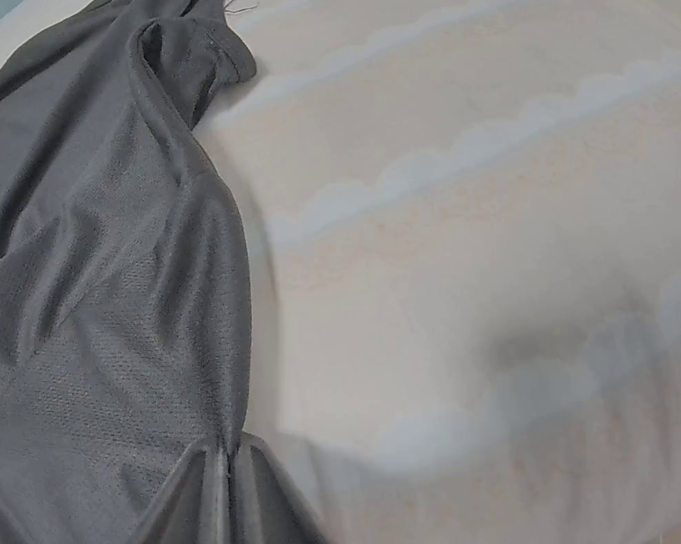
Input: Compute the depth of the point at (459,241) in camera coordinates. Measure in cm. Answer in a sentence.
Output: The point at (459,241) lies at roughly 10.9 centimeters from the camera.
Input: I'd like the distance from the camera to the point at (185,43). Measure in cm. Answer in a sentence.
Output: Measured from the camera, the point at (185,43) is 14.9 centimeters away.
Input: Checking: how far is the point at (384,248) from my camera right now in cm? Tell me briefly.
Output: The depth at the point at (384,248) is 11.1 centimeters.
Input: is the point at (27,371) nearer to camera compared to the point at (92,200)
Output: Yes
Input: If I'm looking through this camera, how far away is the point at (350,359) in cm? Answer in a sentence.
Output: The picture puts the point at (350,359) at a depth of 10.0 centimeters.
